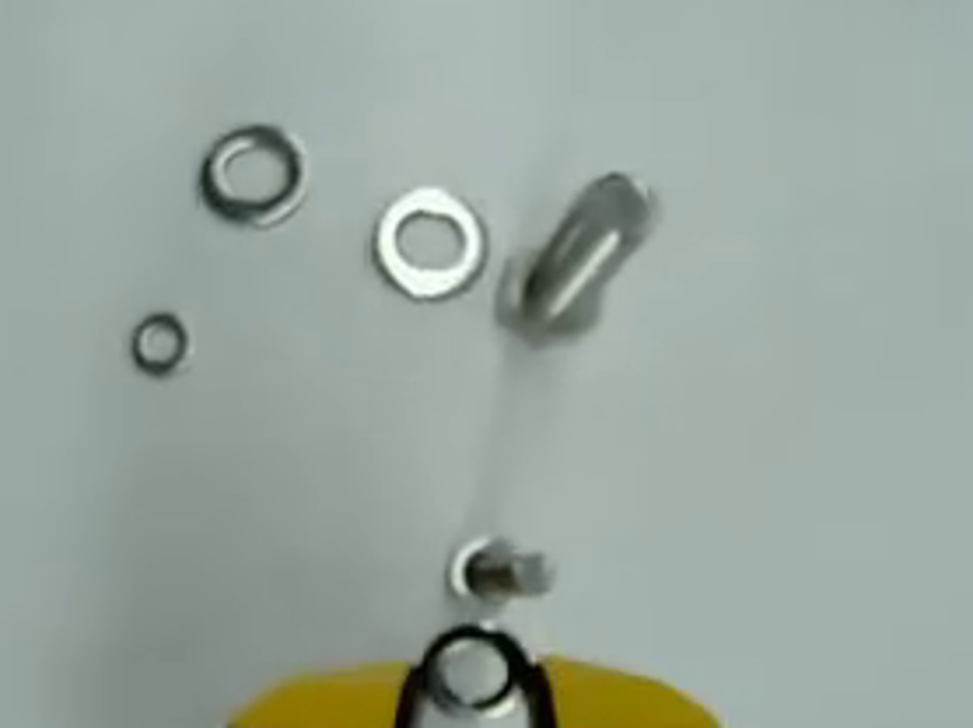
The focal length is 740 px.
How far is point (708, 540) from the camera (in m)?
0.219
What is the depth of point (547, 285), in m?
0.206
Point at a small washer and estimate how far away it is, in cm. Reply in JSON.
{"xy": [418, 281], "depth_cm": 22.8}
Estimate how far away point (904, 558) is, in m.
0.227
